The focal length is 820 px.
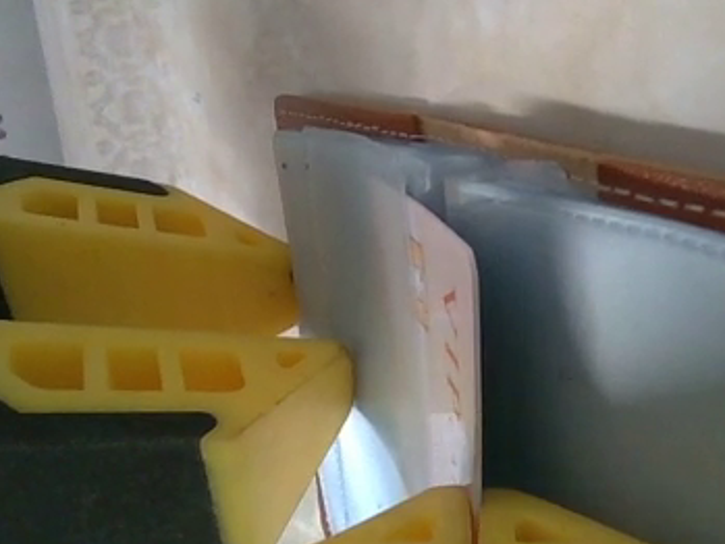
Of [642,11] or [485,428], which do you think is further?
[485,428]

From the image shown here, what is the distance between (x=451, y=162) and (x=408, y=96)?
0.02 m

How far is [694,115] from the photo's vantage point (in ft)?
0.24

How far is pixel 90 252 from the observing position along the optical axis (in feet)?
0.52

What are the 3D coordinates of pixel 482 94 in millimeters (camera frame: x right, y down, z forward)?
(16, -23, 105)

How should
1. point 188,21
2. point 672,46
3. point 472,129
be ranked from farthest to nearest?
point 188,21 > point 472,129 > point 672,46

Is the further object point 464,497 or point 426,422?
point 426,422

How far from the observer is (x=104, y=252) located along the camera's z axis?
15.9 cm

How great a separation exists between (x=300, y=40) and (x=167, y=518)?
8.8 centimetres

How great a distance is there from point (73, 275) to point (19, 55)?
58.3cm

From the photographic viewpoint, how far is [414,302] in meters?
0.12

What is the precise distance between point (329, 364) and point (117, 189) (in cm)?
6.2

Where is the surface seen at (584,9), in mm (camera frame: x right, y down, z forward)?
(23, -28, 83)

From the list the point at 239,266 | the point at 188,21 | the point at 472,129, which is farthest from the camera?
the point at 188,21

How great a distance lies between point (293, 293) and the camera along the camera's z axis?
6.86 inches

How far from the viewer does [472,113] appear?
0.354 feet

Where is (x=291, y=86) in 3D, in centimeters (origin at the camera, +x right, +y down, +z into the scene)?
(-1.4, -3.8, 16.8)

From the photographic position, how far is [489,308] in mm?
103

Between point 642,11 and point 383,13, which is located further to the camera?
point 383,13

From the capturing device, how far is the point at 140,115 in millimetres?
329

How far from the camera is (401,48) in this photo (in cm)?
12.2

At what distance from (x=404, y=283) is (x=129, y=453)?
0.04 m

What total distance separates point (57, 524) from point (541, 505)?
68 millimetres
